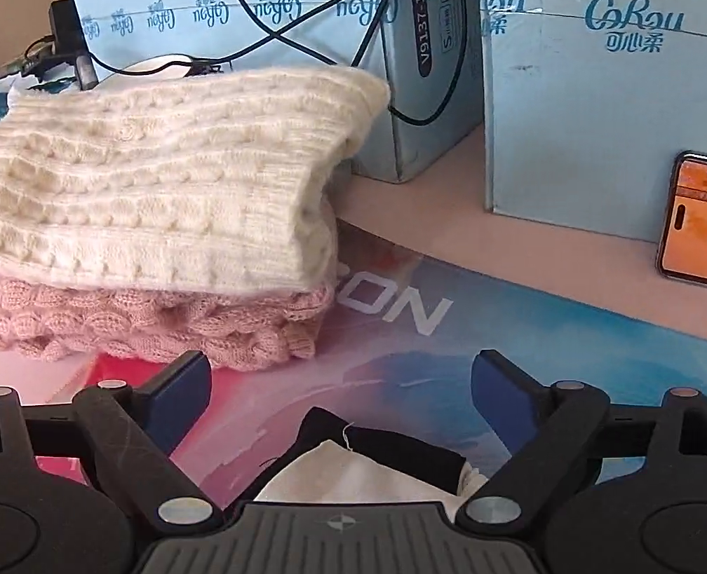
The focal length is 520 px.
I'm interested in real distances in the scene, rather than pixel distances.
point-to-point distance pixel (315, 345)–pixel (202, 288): 8 centimeters
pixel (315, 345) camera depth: 27 centimeters
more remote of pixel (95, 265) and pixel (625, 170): Pixel (625, 170)
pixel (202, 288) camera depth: 22 centimeters
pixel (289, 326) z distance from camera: 26 centimeters
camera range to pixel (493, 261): 31 centimeters
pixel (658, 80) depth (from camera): 23 centimeters
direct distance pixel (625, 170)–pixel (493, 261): 10 centimeters
